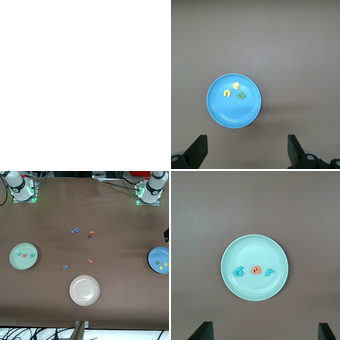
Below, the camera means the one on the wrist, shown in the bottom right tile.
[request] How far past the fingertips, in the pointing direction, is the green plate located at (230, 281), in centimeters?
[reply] Approx. 38.0 cm.
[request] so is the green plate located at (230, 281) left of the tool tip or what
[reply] Yes.
